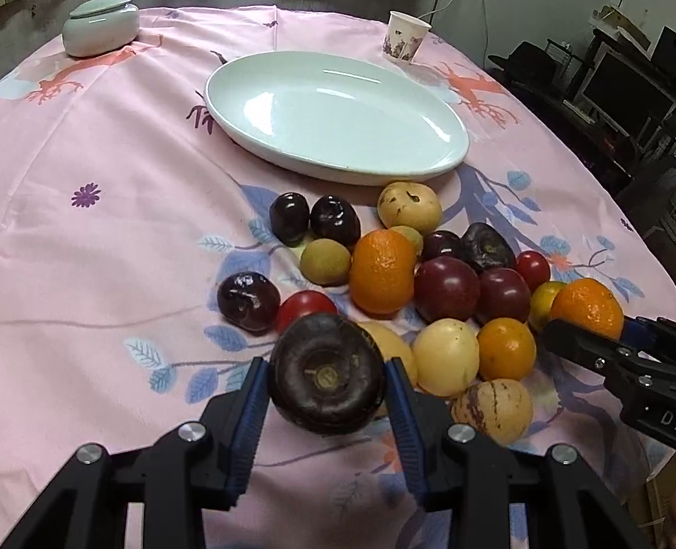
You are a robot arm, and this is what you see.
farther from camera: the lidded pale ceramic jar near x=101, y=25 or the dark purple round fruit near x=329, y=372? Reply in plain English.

My answer is the lidded pale ceramic jar.

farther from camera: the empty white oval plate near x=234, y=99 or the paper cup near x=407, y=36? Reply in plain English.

My answer is the paper cup.

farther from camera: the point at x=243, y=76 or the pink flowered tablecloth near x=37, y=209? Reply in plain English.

My answer is the point at x=243, y=76.

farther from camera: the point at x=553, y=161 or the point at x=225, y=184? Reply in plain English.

My answer is the point at x=553, y=161.

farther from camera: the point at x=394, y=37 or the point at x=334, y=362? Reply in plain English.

My answer is the point at x=394, y=37.

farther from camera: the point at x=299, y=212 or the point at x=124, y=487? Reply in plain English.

My answer is the point at x=299, y=212.

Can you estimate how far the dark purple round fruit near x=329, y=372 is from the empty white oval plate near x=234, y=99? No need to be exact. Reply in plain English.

Around 29 cm, point to point.

